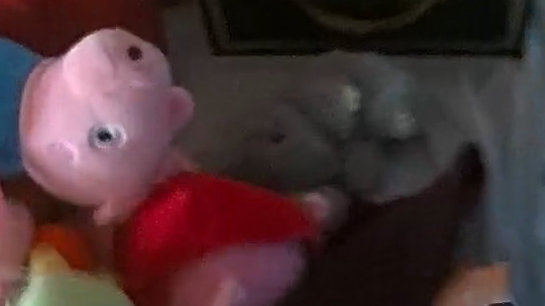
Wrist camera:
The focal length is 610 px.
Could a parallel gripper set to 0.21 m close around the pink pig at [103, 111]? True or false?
true
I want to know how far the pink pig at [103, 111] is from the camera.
The camera is separated from the pink pig at [103, 111] by 11.6 in.
